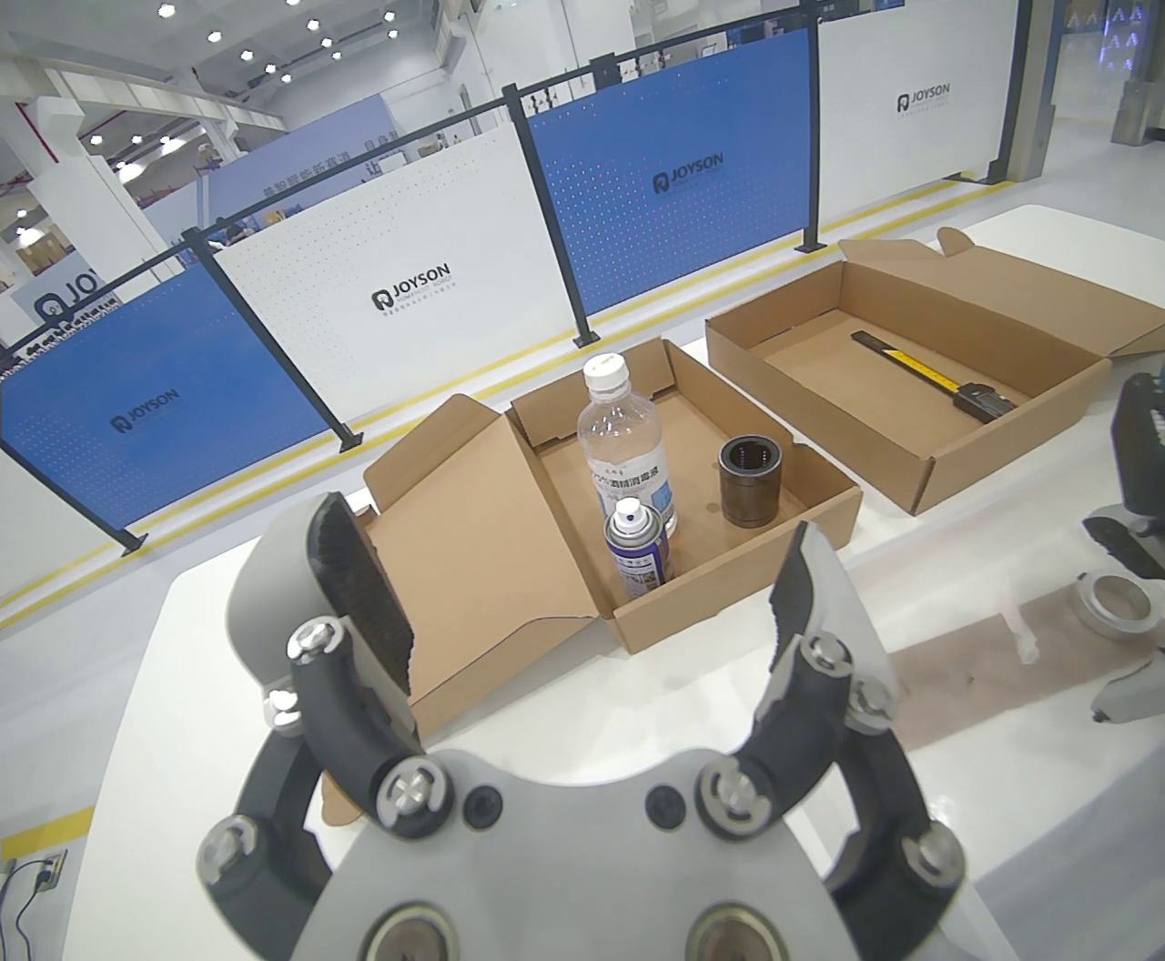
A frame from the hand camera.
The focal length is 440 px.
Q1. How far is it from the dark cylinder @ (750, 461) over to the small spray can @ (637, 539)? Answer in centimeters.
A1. 14

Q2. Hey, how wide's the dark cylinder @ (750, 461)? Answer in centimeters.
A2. 5

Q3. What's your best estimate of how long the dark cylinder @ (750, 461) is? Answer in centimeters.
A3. 8

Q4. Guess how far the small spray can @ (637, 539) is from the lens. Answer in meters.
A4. 0.30

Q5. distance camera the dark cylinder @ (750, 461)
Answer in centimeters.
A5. 38

